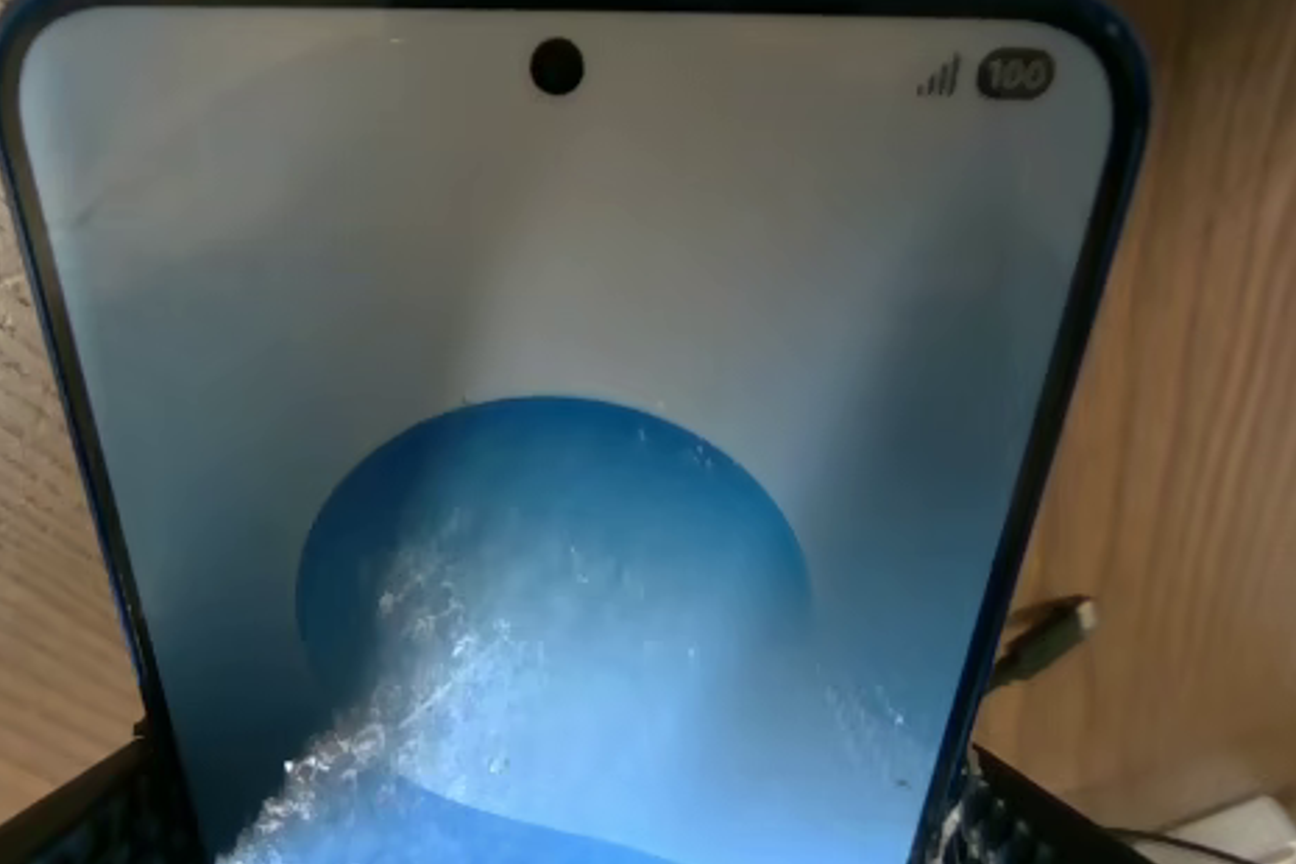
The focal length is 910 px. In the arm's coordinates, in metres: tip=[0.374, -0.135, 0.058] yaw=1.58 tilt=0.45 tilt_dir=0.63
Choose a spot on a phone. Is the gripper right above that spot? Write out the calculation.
Phone: at (564, 280)
Spot straight below the gripper: (553, 794)
Gap right in the picture ≈ 0.004 m
Gap up in the picture ≈ 0.054 m
Picture right, in the arm's axes = (cos(yaw), sin(yaw)) = (cos(1.58), sin(1.58)) = (-0.009, 1.000)
Picture up, in the arm's axes = (-sin(yaw), cos(yaw)) = (-1.000, -0.009)
Move = gap right * picture right + gap up * picture up = 0.004 * (-0.009, 1.000) + 0.054 * (-1.000, -0.009) = (-0.054, 0.004) m
Target = tip + move = (0.374, -0.135) + (-0.054, 0.004) = (0.320, -0.131) m
Distance to move = sqrt((-0.054)^2 + 0.004^2) = 0.054 m
Lined up (within 0.02 m)? 0.054 >= 0.02, so no
